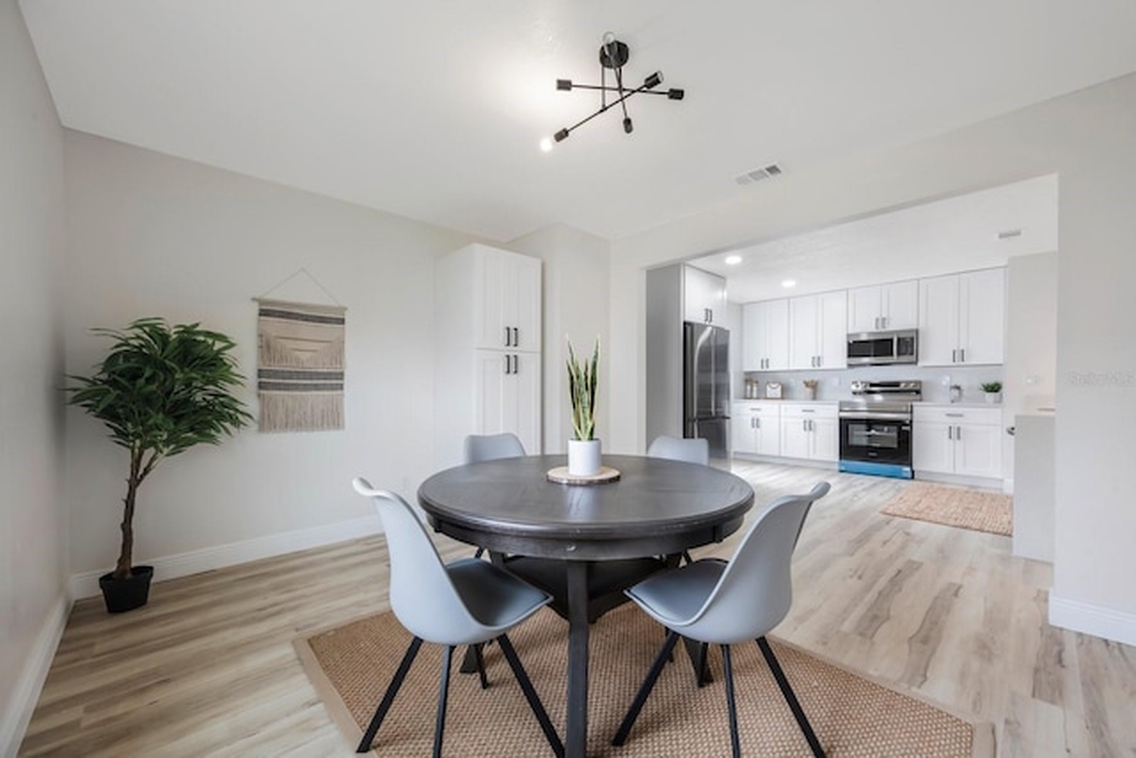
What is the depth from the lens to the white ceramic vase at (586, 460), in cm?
184.4
